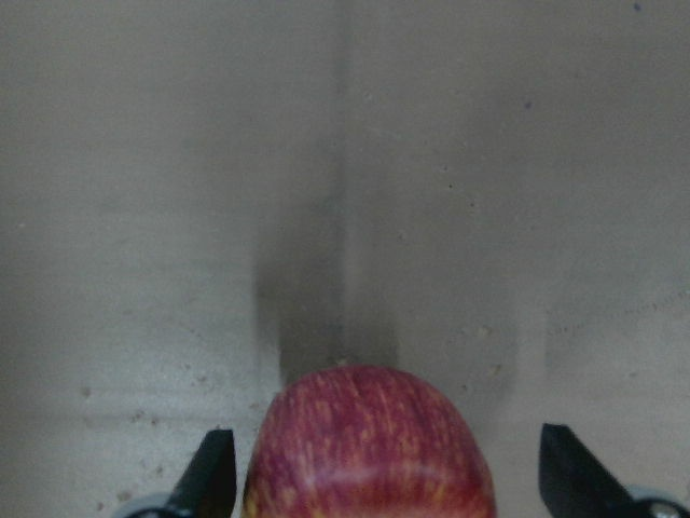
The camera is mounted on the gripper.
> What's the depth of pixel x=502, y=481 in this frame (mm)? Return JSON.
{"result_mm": 174}
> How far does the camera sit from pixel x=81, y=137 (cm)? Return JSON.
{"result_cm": 15.9}
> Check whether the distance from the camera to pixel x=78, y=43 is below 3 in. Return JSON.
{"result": false}
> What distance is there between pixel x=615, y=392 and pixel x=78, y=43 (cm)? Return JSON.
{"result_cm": 21.2}
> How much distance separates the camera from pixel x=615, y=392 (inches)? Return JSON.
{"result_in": 6.8}
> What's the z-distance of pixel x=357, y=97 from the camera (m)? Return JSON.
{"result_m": 0.161}
